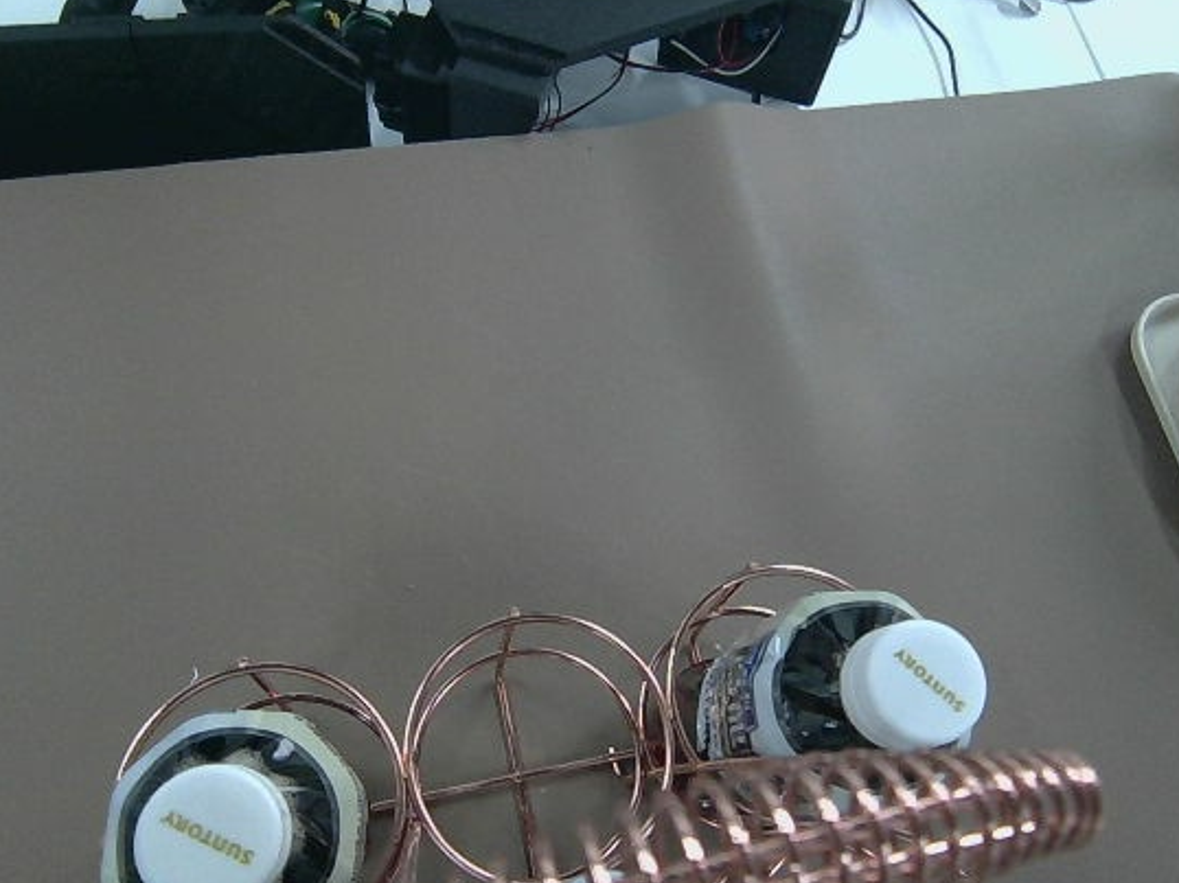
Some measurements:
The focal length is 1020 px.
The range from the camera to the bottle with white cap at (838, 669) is 10.4 in.
